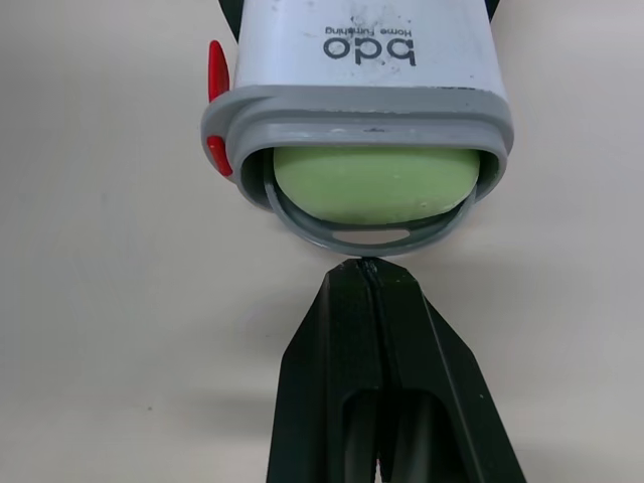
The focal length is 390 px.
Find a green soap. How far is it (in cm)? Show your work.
Pixel: (343, 185)
Opposite edges: (279, 185), (474, 185)
Apparent span = 474 - 279 = 195 px
Actual span: about 4.6 cm
Distance from the camera = focal length * actual span / apparent span = 390 * 4.6 / 195 = 9.2 cm
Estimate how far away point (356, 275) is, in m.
0.084
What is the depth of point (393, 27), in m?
0.087
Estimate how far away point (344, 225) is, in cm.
9.6
